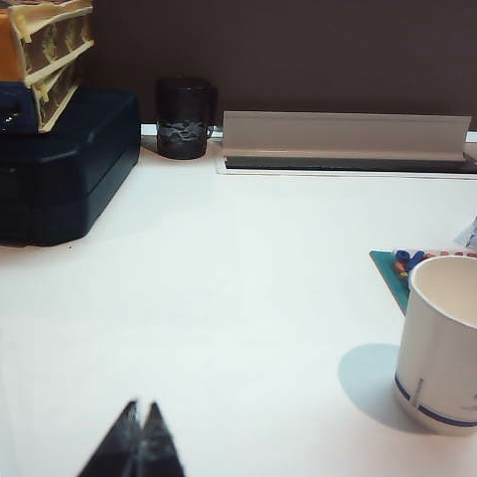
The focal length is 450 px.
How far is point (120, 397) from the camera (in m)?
0.283
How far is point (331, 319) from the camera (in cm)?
35.2
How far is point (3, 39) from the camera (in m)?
0.370
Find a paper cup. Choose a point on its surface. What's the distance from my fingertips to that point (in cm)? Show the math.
Where the fingertips would meet: at (141, 420), depth ≈ 9.5 cm
Paper cup: at (450, 343), depth ≈ 23.0 cm
Ahead = object depth − fingertip depth = 23.0 − 9.5 = 13.5 cm
Right of the fingertips ≈ 14.4 cm
Down from the fingertips ≈ 1.5 cm
Distance = √(ahead² + right² + down²) = √(13.5² + 14.4² + 1.5²) = 19.8 cm
